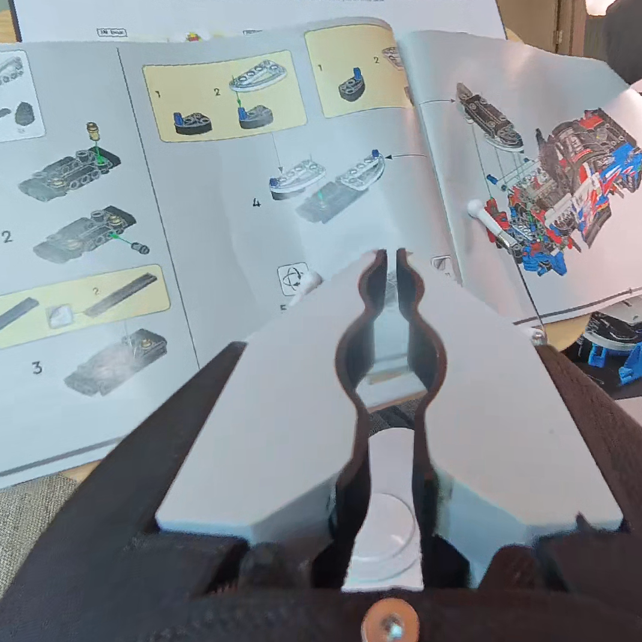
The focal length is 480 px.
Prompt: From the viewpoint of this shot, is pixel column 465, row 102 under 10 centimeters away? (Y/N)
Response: N.

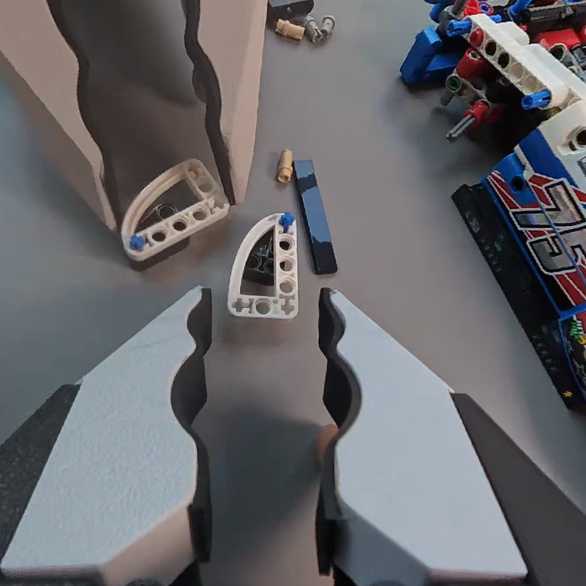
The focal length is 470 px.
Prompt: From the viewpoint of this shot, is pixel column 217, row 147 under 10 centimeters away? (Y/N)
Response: N.

